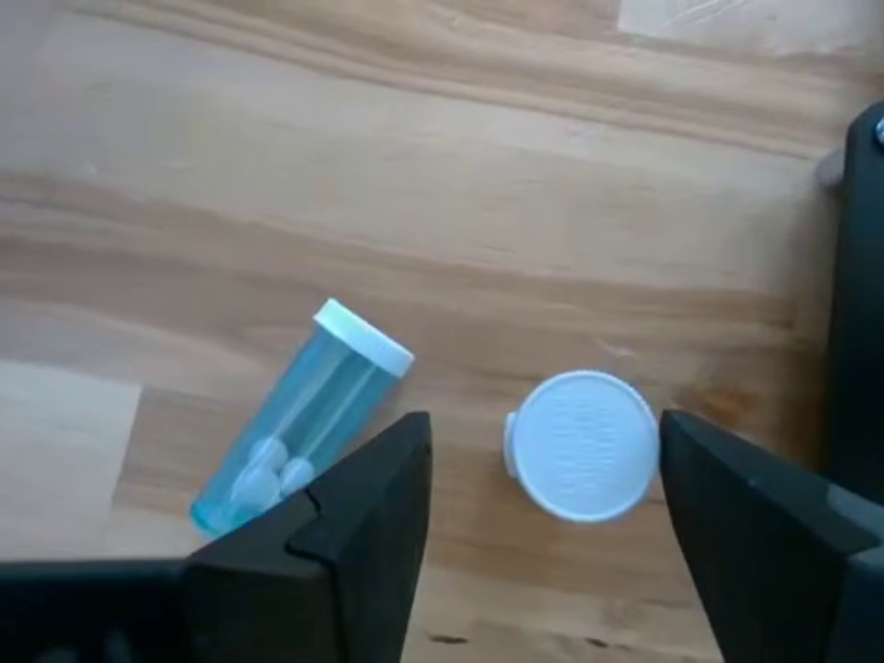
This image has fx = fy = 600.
Query: With the gripper opened to 6 cm, will the white cap @ <582, 426> fit between the fingers?
Result: yep
Query: What distance is the white cap @ <582, 426> from the camera at? I need it in centimetres.
Result: It's about 10.3 cm away.
